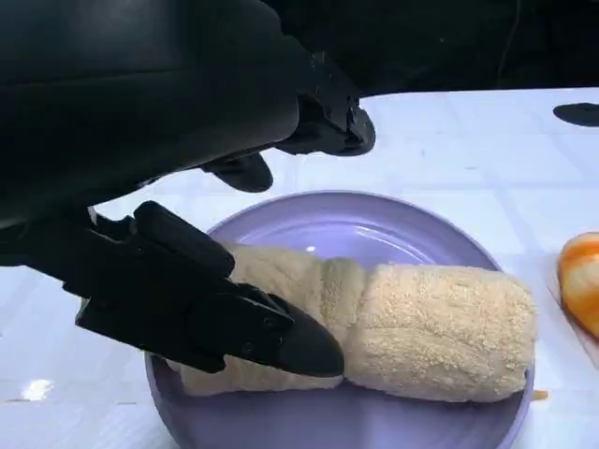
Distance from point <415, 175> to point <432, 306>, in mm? 201 millimetres
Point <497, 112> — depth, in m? 0.420 metres
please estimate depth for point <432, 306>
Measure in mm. 155 millimetres
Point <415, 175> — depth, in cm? 33.4 centimetres
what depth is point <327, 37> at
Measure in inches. 26.8 inches
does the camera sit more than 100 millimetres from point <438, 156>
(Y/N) Y
